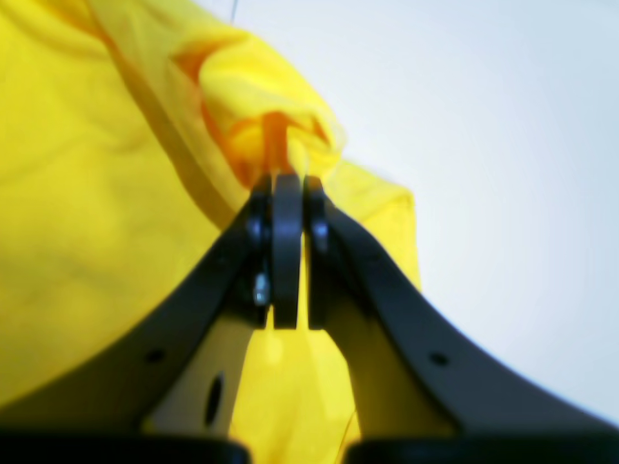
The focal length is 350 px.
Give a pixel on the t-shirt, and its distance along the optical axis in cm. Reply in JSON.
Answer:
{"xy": [12, 194], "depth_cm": 16.3}

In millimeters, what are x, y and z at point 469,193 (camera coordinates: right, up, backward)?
(96, 24, -218)

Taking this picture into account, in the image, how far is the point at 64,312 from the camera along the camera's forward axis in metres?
0.163

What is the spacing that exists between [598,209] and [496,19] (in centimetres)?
14.3

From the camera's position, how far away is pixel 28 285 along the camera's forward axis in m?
0.161

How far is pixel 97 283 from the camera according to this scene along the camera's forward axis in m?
0.167

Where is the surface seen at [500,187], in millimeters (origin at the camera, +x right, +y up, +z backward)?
(118, 28, -224)

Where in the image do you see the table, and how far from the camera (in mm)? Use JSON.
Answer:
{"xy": [527, 194], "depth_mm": 228}

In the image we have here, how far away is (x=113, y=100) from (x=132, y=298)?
0.101 metres

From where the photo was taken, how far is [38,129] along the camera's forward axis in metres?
0.168

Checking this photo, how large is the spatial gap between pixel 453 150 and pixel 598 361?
0.523 ft

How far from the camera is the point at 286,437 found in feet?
0.585

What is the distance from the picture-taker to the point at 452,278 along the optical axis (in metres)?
0.209

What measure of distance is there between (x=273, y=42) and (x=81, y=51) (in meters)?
0.101

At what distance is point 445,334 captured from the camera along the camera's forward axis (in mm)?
64

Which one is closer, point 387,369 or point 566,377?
point 387,369

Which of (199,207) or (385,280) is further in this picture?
(199,207)

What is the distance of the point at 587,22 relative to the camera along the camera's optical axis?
25.6 cm

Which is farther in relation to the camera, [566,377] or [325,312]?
[566,377]
